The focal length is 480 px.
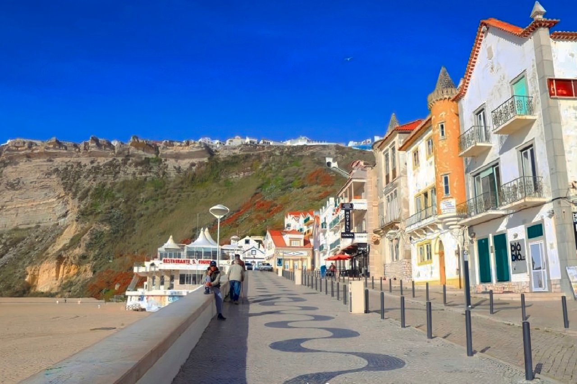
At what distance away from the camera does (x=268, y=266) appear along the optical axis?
70.8 metres

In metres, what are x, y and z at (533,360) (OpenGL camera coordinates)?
(3.97, -2.74, -7.84)

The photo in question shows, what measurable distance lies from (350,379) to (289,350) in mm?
2187

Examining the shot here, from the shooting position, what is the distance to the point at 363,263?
150ft

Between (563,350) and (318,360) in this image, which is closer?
(318,360)

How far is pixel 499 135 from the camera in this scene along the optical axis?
22609mm

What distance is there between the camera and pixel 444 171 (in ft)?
90.1

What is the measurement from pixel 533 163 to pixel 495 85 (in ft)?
15.7

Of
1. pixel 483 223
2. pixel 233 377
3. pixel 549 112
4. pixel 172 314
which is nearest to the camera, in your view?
pixel 233 377

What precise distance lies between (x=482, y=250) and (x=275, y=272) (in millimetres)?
42628

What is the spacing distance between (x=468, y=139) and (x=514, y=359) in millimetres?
18617

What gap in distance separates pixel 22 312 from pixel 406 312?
48.3m

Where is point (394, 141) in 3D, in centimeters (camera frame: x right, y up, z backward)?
(796, 382, -3622)

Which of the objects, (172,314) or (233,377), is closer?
(233,377)

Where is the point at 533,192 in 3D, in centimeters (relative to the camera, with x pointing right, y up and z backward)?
(996, 0, -1964)

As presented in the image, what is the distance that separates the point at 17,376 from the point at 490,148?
71.8ft

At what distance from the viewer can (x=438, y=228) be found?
28.7 m

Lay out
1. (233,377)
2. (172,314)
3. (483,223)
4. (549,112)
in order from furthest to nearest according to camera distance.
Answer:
(483,223)
(549,112)
(172,314)
(233,377)

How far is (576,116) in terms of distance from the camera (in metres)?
19.2

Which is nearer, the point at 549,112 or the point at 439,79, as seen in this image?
the point at 549,112

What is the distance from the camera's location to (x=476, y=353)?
312 inches

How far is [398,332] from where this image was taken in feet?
34.1

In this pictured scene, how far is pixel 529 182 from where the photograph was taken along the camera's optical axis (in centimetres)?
2003
